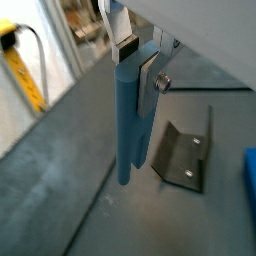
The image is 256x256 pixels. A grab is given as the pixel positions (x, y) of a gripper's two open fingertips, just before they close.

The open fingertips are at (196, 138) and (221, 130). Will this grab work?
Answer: Yes

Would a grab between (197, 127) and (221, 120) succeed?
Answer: Yes

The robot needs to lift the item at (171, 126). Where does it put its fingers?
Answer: [[198, 129], [221, 123]]

